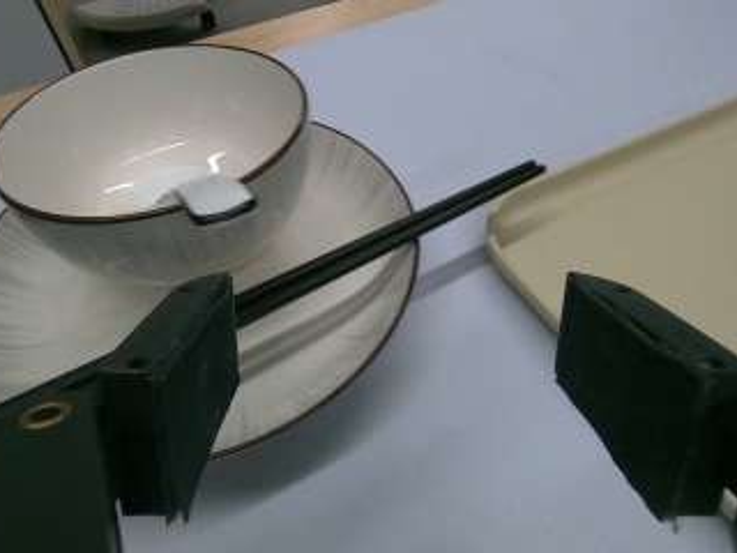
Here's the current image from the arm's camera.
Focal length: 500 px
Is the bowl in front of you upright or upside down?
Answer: Upright
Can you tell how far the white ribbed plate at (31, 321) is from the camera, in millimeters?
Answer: 198mm
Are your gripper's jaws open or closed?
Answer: Open
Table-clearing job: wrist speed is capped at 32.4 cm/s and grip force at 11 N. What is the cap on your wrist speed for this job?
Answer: My wrist speed is capped at 32.4 cm/s.
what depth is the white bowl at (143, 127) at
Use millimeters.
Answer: 219mm
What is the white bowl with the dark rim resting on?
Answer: A plate
